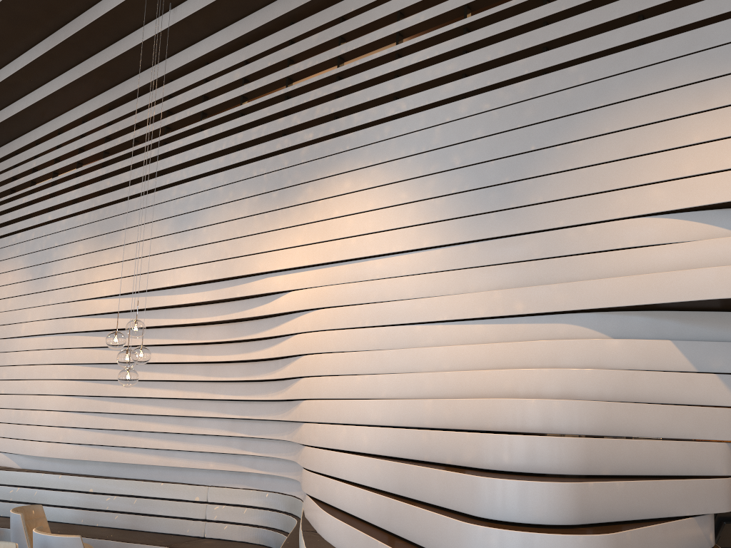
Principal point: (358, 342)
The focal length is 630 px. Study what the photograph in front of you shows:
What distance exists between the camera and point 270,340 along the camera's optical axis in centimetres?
556

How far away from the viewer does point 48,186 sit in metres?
8.20

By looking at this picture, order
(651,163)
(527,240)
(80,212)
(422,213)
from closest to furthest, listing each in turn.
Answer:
(651,163) → (527,240) → (422,213) → (80,212)

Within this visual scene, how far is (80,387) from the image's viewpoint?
23.4 ft

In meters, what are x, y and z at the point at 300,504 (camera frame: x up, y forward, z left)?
(-1.48, 5.73, 0.52)

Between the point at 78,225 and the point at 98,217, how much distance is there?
1.37 ft

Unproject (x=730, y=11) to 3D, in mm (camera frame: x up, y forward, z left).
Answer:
(1819, 3457, -2046)

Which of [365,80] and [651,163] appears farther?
[365,80]

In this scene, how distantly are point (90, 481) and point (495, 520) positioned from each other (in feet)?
18.5

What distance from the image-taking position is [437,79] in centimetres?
460

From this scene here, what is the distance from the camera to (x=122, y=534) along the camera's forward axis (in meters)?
6.54

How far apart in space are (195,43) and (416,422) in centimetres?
485

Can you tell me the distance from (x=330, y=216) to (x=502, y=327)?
5.85 ft

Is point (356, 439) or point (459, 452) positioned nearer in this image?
point (459, 452)

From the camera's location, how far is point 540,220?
3.97m

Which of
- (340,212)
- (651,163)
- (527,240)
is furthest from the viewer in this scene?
(340,212)

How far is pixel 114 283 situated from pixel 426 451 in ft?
15.3

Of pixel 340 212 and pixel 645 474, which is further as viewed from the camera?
pixel 340 212

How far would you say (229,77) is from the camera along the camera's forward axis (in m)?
6.15

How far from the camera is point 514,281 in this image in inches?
158

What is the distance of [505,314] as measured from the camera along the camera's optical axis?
3968mm

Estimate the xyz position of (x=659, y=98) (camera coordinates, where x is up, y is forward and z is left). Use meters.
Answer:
(1.40, 3.62, -1.73)

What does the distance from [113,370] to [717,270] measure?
19.2 feet
